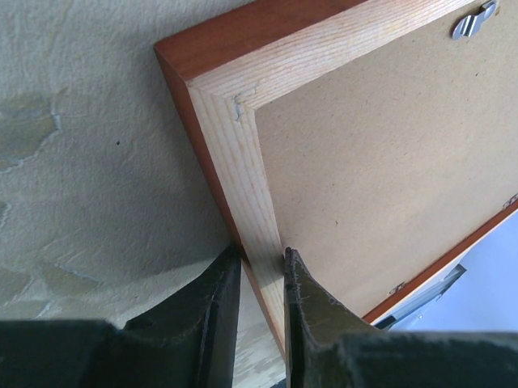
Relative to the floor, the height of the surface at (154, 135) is 0 millimeters.
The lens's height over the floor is 79 millimeters.
